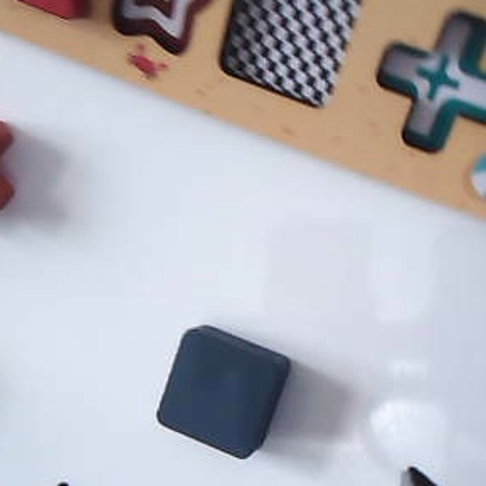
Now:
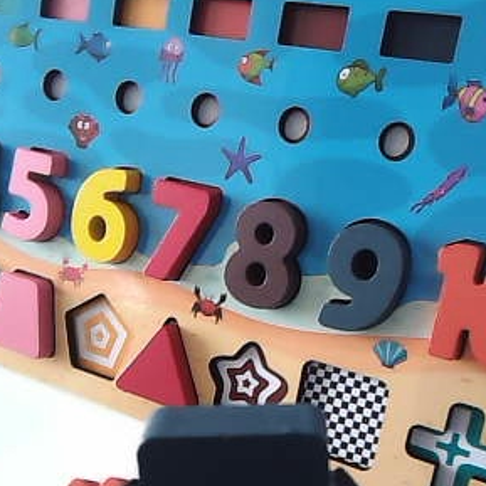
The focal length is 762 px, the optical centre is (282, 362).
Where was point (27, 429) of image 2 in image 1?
out of view
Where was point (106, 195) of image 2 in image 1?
out of view
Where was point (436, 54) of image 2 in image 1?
out of view
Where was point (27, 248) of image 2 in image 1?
out of view
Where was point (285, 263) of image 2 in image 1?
out of view
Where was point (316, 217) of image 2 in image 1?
out of view
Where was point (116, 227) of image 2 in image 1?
out of view
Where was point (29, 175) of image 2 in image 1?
out of view
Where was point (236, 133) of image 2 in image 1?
out of view
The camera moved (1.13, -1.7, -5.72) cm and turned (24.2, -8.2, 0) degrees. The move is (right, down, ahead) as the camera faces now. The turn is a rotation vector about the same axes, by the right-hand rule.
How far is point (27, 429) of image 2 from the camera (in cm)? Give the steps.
Match in image 1: out of view, so can't triangulate
Estimated depth: about 34.5 cm
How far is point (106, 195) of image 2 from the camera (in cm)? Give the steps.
Match in image 1: out of view, so can't triangulate
Estimated depth: about 30.2 cm
